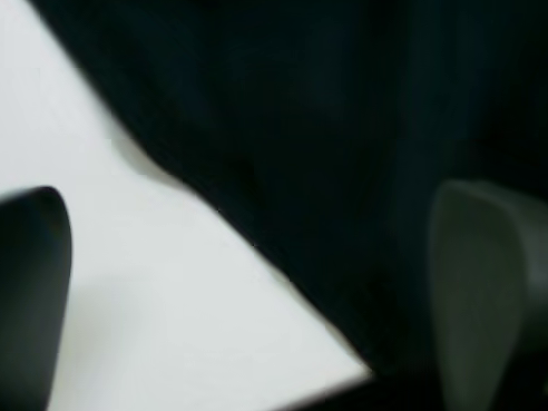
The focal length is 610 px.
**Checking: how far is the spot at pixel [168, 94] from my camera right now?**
Around 0.198m

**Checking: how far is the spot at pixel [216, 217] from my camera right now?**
Around 0.209m

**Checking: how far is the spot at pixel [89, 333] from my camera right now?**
Around 0.225m

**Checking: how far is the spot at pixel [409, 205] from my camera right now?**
Around 0.200m

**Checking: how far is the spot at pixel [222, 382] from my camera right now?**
Around 0.225m

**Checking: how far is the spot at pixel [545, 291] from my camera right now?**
Around 0.072m

